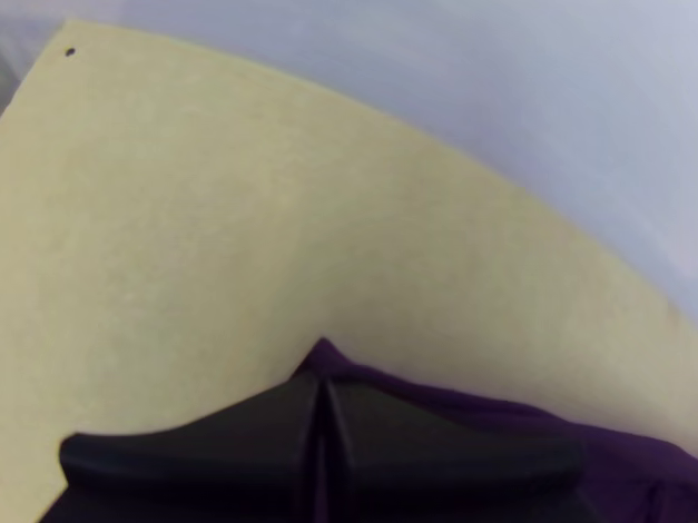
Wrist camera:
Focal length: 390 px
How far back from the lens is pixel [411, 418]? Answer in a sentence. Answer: The estimated depth of pixel [411, 418] from the camera is 6.3cm.
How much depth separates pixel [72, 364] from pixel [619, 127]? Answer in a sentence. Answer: Taking pixel [72, 364] as the reference, pixel [619, 127] is farther away by 13.5cm.
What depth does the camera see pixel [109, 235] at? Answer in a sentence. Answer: In this image, the depth of pixel [109, 235] is roughly 16.7cm.
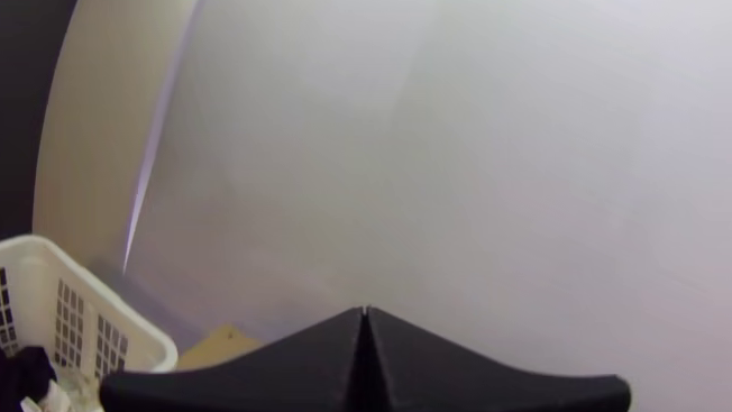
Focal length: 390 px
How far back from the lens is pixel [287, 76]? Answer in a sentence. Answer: The estimated depth of pixel [287, 76] from the camera is 67.3cm.
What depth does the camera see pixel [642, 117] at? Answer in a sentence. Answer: In this image, the depth of pixel [642, 117] is roughly 52.6cm.
